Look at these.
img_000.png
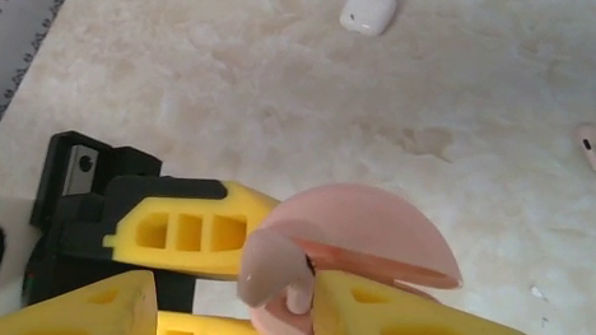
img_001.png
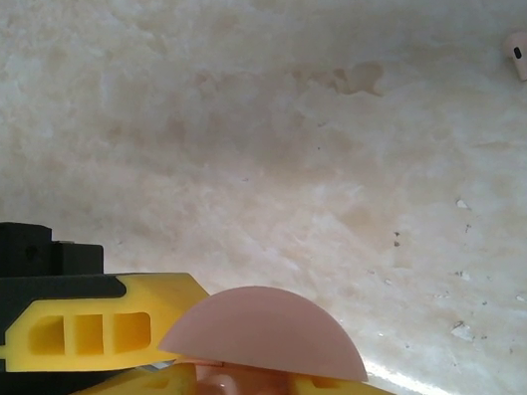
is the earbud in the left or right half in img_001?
Right
